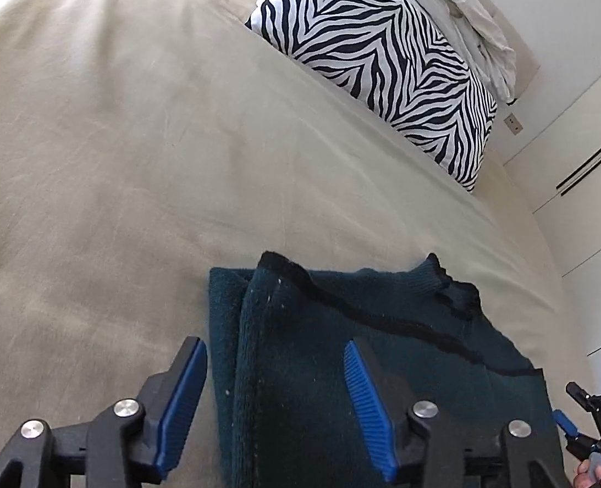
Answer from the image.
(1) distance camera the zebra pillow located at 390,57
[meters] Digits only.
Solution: 0.542
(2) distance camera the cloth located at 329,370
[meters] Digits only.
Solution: 0.185
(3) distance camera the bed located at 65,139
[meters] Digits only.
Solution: 0.164
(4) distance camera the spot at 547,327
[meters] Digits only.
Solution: 0.551
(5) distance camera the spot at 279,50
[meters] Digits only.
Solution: 0.524
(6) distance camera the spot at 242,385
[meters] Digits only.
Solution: 0.148
